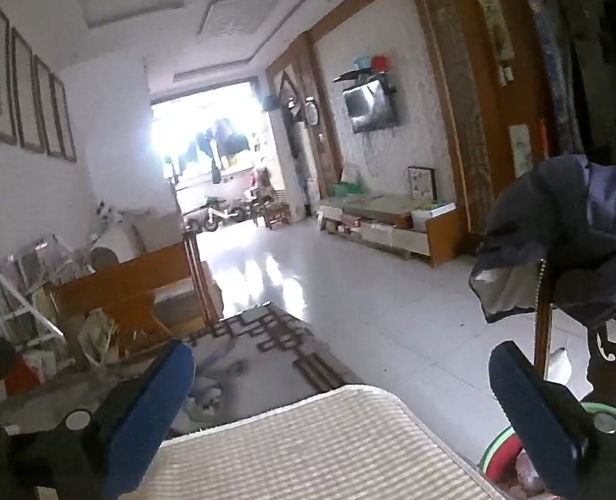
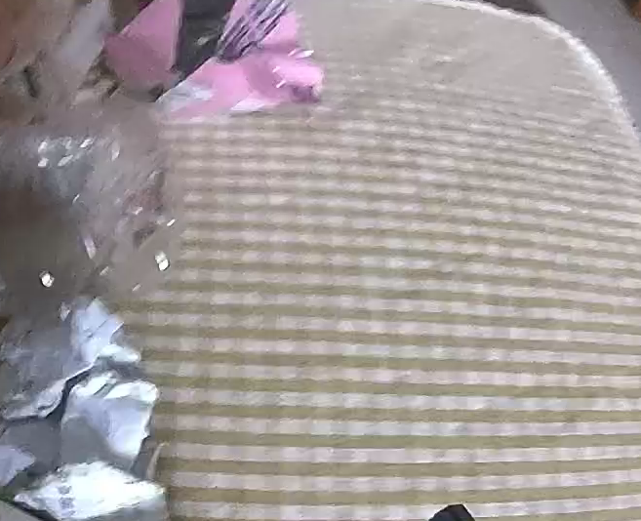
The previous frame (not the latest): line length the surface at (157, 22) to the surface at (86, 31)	0.67 m
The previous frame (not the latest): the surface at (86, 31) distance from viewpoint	2.11 m
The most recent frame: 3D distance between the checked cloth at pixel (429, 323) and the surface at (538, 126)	0.16 m
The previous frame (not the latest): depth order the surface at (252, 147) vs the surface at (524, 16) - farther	The surface at (252, 147)
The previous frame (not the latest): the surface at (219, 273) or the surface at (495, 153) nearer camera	The surface at (495, 153)
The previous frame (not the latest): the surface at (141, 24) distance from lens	2.44 m
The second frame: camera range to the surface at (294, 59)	0.26 m
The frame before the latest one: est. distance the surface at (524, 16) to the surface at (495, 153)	0.95 m
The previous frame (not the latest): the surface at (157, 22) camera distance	2.54 m
